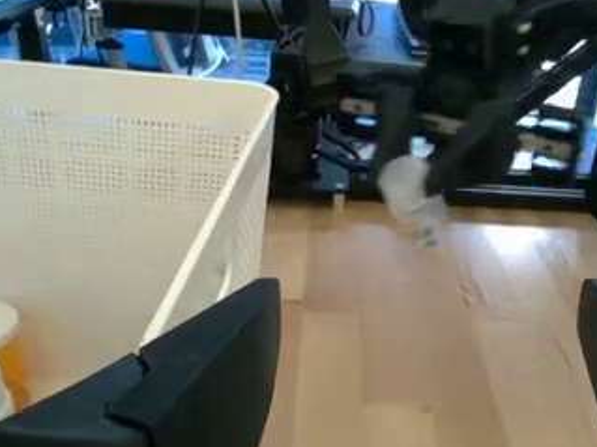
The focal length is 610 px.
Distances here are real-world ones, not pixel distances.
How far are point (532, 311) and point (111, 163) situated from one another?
378mm

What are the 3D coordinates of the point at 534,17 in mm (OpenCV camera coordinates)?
(166, -145, 407)

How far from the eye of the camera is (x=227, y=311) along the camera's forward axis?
92 millimetres

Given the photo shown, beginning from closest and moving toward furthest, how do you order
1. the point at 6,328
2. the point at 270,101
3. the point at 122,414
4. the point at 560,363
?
1. the point at 122,414
2. the point at 270,101
3. the point at 6,328
4. the point at 560,363

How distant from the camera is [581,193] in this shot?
0.697 metres

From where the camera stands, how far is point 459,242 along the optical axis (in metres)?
0.626

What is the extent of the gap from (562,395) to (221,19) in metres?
0.769

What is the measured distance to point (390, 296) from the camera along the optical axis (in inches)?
21.40

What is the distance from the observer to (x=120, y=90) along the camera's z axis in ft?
1.098

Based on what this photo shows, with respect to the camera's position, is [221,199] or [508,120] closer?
[221,199]

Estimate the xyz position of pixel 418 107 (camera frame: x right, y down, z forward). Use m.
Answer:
(0.086, -0.083, 0.424)

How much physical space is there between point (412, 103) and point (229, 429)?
37.2 centimetres

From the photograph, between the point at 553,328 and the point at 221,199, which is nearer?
the point at 221,199

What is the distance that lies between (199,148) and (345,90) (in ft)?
1.045

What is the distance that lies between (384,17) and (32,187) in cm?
100.2

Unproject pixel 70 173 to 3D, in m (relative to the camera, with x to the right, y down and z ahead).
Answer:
(-0.130, -0.029, 0.361)

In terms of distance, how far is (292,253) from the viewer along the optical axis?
599mm

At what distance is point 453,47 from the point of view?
0.424 m

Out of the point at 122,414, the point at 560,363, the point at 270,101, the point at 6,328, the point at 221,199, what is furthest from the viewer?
the point at 560,363

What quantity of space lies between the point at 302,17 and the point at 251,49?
17.69 inches

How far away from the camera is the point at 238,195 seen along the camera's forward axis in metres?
0.235

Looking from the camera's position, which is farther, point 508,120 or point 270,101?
point 508,120

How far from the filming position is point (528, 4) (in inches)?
16.26
